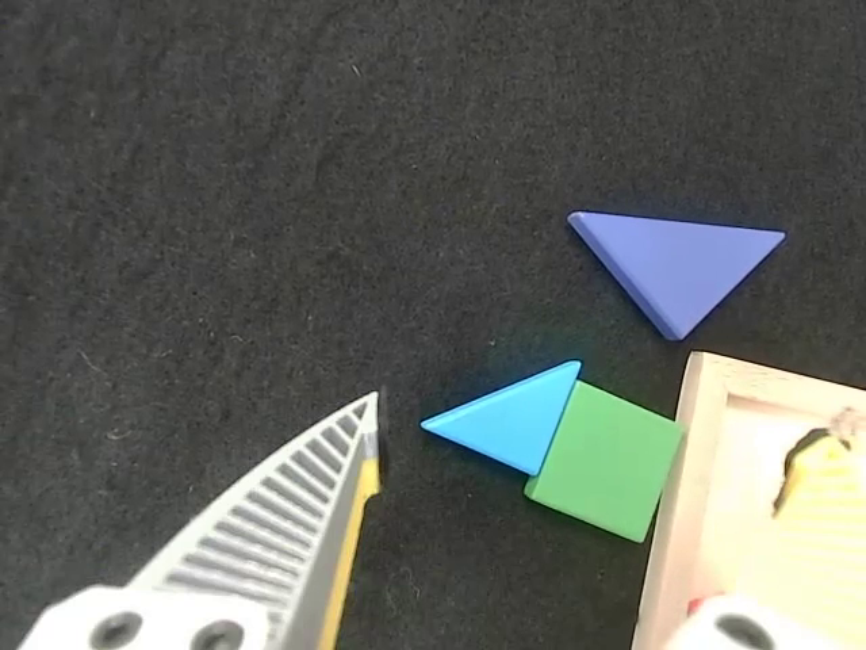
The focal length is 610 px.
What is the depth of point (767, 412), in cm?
18.2
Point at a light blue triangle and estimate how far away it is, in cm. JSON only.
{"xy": [508, 413], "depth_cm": 16.4}
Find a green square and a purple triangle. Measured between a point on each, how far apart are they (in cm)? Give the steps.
Green square: pixel (608, 459), depth ≈ 16.7 cm
Purple triangle: pixel (677, 264), depth ≈ 17.4 cm
Difference in the image plane ≈ 5.8 cm
Depth difference = 17.4 - 16.7 = 0.7 cm
Distance = √(difference in the image plane² + depth difference²) = √(5.8² + 0.7²) = 5.8 cm
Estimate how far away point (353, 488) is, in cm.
10.7
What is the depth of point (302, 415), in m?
0.164
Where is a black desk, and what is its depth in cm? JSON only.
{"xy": [204, 163], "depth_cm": 16.3}
